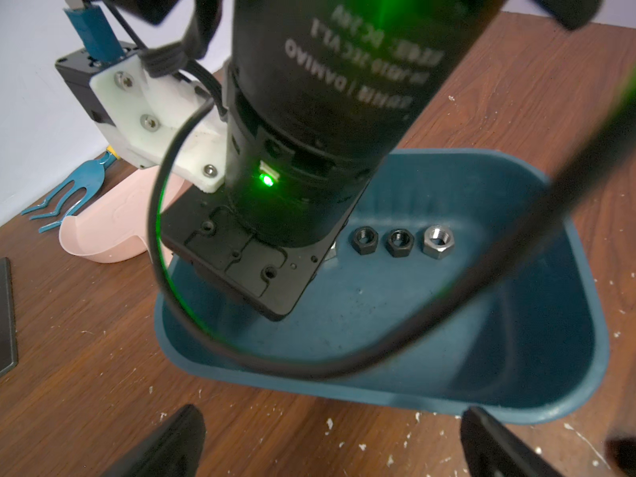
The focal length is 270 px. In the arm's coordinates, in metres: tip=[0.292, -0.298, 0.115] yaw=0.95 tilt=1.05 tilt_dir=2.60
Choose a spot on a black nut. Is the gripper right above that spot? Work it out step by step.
Black nut: at (365, 235)
Spot straight below the gripper: (349, 428)
Error right in the picture ≈ 0.023 m
Error up in the picture ≈ 0.138 m
Picture right, in the arm's axes = (cos(yaw), sin(yaw)) = (cos(0.95), sin(0.95)) = (0.582, 0.813)
Picture up, in the arm's axes = (-sin(yaw), cos(yaw)) = (-0.813, 0.582)
Move = error right × picture right + error up × picture up = 0.023 × (0.582, 0.813) + 0.138 × (-0.813, 0.582) = (-0.099, 0.099) m
Target = tip + move = (0.292, -0.298) + (-0.099, 0.099) = (0.193, -0.199) m
Distance to move = √((-0.099)² + 0.099²) = 0.140 m
Lined up (within 0.02 m)? 0.140 ≥ 0.02, so no
